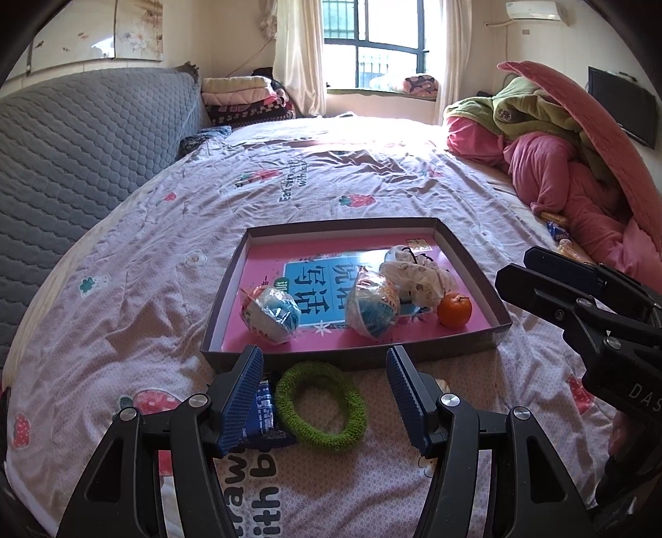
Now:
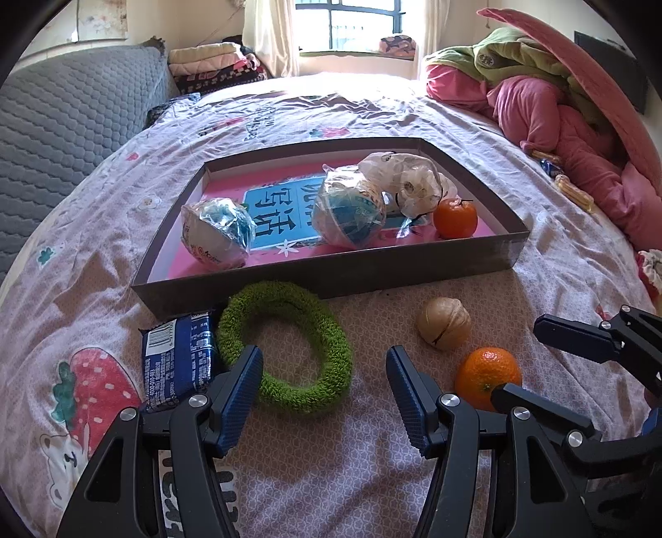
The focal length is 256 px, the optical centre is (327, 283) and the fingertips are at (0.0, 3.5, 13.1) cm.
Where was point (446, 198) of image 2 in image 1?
[448, 293]
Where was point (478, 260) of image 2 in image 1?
[468, 346]
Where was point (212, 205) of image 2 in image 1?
[270, 298]
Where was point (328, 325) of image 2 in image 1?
[353, 394]
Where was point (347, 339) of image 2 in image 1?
[364, 404]
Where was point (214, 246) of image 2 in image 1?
[273, 332]
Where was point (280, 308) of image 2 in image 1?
[319, 379]
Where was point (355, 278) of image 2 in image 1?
[373, 360]
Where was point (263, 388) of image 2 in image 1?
[304, 432]
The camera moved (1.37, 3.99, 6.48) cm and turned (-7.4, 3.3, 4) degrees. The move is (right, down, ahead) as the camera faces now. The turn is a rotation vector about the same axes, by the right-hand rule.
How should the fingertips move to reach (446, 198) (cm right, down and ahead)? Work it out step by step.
Match in image 1: (448, 293)
Lens distortion: too large to triangulate
Depth by eye: about 18.5 cm
Right of the camera: about 9.7 cm
Down from the camera: about -7.0 cm
Offset = (right, down, depth) - fingertips = (9.7, -7.0, 18.5) - (0.0, 3.5, 13.1) = (9.7, -10.5, 5.4) cm
Is that point where the fingertips would close? no
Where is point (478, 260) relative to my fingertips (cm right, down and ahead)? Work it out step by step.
Match in image 1: (468, 346)
Lens distortion: too large to triangulate
Depth by eye: about 16.3 cm
Right of the camera: about 11.1 cm
Down from the camera: about -1.7 cm
Offset = (right, down, depth) - fingertips = (11.1, -1.7, 16.3) - (0.0, 3.5, 13.1) = (11.1, -5.2, 3.2) cm
Is that point where the fingertips would close? no
